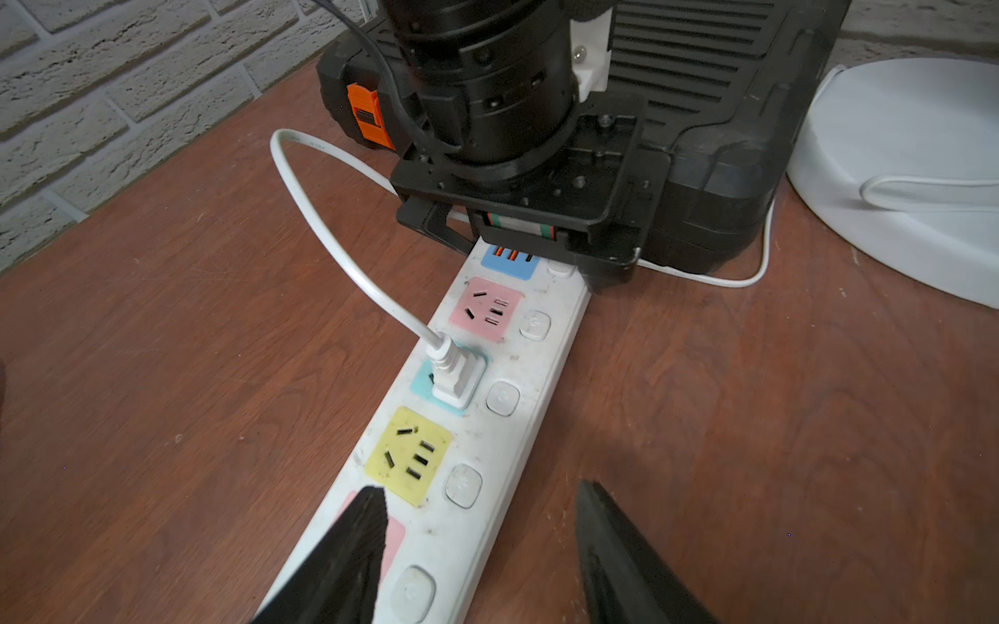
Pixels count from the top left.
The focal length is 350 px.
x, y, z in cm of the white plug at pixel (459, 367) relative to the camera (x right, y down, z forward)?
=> (-1.2, 2.5, 15.8)
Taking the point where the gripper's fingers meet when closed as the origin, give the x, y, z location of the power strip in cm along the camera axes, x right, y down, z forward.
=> (-1.9, 1.1, 6.0)
